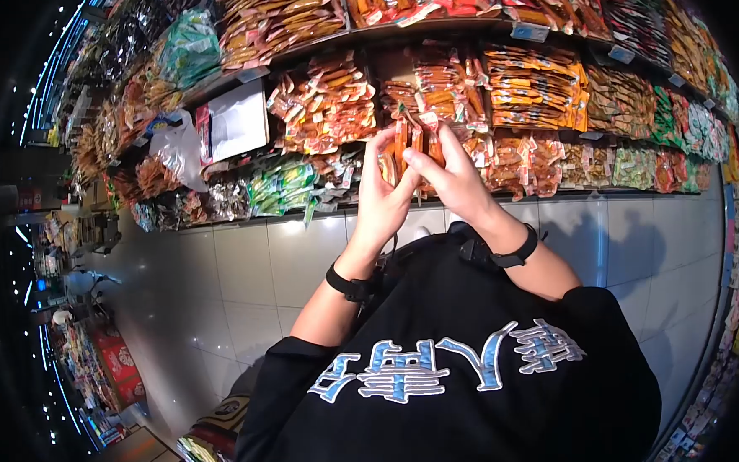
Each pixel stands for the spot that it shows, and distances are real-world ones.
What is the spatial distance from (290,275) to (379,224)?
5.744 feet

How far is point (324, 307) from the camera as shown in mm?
342

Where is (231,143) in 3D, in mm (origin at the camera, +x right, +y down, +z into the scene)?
(-405, -258, 650)

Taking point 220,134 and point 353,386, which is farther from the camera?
point 220,134

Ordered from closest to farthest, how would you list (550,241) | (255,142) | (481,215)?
(481,215)
(255,142)
(550,241)

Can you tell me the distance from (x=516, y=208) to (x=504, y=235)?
1249 millimetres

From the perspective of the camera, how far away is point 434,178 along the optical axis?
0.27 metres

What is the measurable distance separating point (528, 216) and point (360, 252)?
137.8 cm

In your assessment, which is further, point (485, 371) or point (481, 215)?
point (481, 215)

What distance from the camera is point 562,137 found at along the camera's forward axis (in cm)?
66.2

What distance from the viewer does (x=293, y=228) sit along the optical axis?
6.338 feet

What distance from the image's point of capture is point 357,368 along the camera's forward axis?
234 mm

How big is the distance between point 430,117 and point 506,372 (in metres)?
0.29

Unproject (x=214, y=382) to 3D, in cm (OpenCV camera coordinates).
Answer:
(-165.0, 158.1, 200.8)

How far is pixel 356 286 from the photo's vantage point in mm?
338

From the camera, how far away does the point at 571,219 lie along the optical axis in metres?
1.28

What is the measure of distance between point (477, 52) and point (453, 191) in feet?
1.72

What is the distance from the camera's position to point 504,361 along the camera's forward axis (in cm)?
18.6

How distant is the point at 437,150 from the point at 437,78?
1.415ft

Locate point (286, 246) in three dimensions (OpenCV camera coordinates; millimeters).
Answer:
(-621, 115, 1875)

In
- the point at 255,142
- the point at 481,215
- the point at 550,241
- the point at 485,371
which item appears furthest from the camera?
the point at 550,241

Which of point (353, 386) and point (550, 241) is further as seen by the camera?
point (550, 241)

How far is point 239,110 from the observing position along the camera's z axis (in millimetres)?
624
